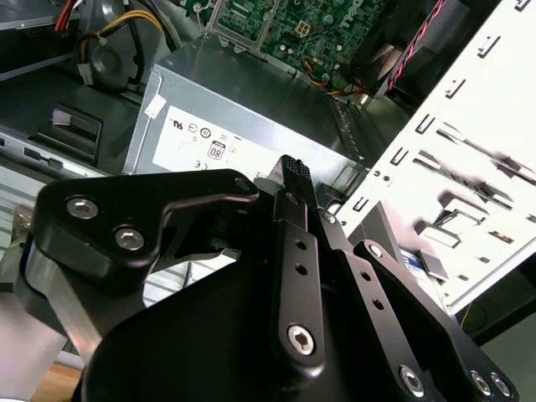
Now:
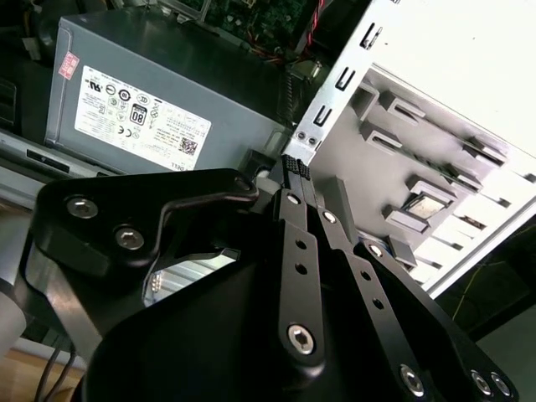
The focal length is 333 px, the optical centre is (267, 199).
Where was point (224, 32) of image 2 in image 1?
[274, 58]
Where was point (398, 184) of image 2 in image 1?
[432, 202]
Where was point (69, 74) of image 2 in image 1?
[154, 114]
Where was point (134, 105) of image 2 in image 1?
[213, 142]
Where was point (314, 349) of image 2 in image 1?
on the gripper
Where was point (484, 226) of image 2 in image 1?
[512, 241]
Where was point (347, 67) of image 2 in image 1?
[428, 114]
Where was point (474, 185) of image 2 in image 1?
[508, 203]
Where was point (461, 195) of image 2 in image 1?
[494, 212]
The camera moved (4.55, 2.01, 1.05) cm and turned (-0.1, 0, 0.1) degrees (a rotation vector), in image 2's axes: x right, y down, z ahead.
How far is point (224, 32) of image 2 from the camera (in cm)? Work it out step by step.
Match in image 1: (274, 58)
Lens distortion: small
Corrected for the turn = (274, 58) rotated by (0.1, 0, -0.1) degrees = (274, 57)
Parallax in x = 274 - 224 = 50 px
Pixels from centre = 274 - 267 = 7 px
Depth = (focal length * move right - pixels from centre * move ahead) / parallax = (333 * 4.55 - 7 * 1.05) / 50 = (1515.15 - 7.35) / 50 = 1507.8 / 50 = 30.2 cm
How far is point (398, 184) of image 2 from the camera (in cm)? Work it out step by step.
Match in image 1: (432, 202)
Lens distortion: small
Corrected for the turn = (432, 202) rotated by (0.1, 0, -0.1) degrees = (432, 201)
Parallax in x = 432 - 398 = 34 px
Pixels from centre = 432 - 267 = 165 px
Depth = (focal length * move right - pixels from centre * move ahead) / parallax = (333 * 4.55 - 165 * 1.05) / 34 = (1515.15 - 173.25) / 34 = 1341.9 / 34 = 39.5 cm
